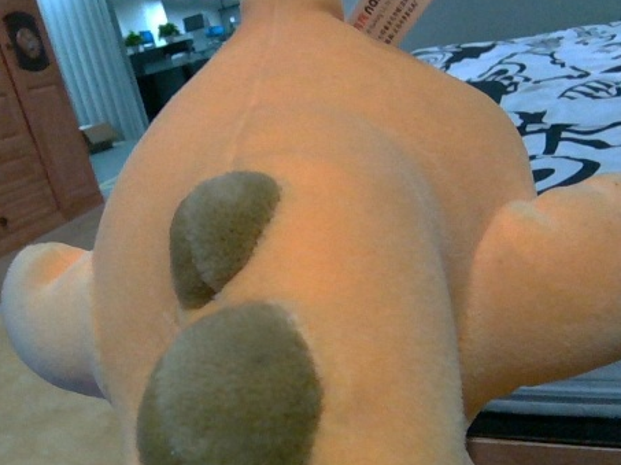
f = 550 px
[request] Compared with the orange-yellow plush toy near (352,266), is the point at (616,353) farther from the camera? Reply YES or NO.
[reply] YES
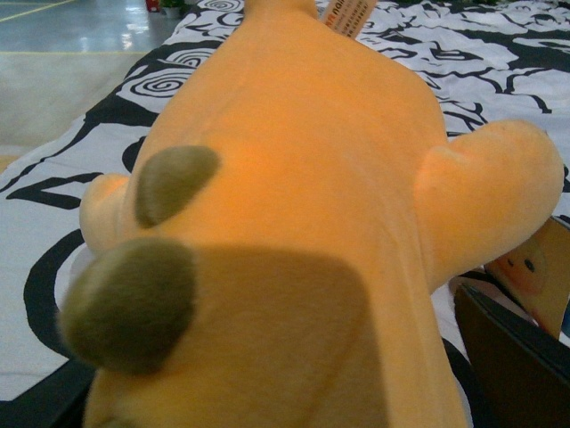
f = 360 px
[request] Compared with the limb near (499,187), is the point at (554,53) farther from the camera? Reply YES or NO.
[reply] YES
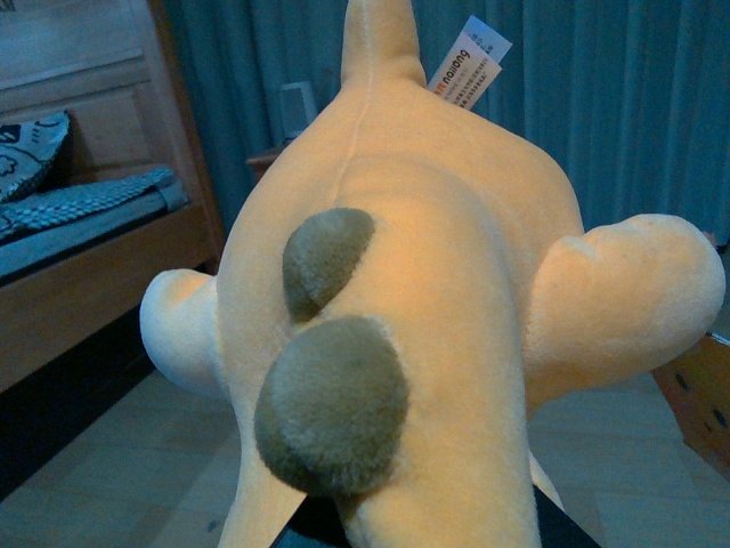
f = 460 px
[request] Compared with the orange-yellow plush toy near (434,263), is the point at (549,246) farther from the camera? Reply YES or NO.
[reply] YES
